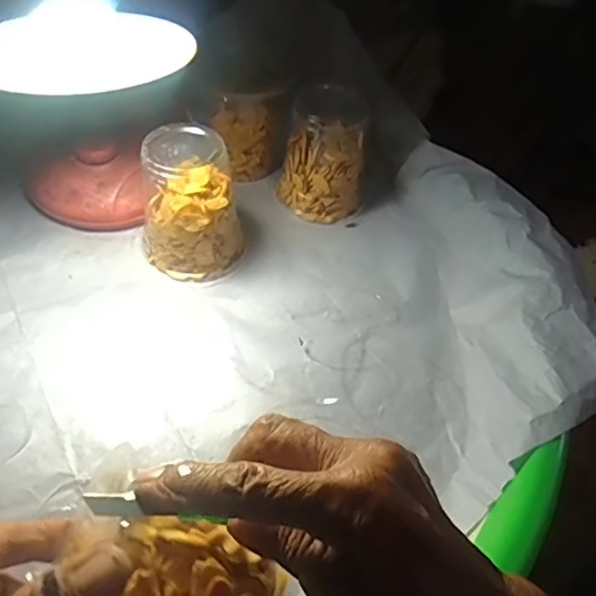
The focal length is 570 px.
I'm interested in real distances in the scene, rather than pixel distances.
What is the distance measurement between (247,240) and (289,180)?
0.212ft

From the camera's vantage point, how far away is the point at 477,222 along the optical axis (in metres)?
0.436

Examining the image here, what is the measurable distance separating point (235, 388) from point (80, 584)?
17.2 centimetres

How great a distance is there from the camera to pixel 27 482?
0.308 meters

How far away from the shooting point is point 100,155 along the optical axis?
0.450m

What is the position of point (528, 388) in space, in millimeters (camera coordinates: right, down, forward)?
(137, 53, 340)

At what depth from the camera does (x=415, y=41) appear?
0.607 m

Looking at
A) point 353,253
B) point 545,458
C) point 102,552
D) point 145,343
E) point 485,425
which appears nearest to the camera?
point 102,552

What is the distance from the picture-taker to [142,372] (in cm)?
36.4

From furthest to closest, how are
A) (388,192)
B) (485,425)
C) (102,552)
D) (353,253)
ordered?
1. (388,192)
2. (353,253)
3. (485,425)
4. (102,552)

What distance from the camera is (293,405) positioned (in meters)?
0.351

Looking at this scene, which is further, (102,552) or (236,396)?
(236,396)

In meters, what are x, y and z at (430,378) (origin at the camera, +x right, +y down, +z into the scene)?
(0.088, 0.054, 0.381)

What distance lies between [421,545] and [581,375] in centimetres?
19.8

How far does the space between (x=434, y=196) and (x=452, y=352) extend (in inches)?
5.61

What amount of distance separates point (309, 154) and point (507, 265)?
0.173 meters

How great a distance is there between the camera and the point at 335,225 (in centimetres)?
47.6

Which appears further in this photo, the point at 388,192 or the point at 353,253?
the point at 388,192

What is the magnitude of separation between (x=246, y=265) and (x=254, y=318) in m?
0.058

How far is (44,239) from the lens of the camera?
17.36 inches

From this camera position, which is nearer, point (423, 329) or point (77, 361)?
point (77, 361)

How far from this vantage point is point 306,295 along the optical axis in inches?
16.37

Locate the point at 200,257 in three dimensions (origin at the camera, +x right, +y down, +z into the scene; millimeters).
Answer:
(-71, -30, 419)
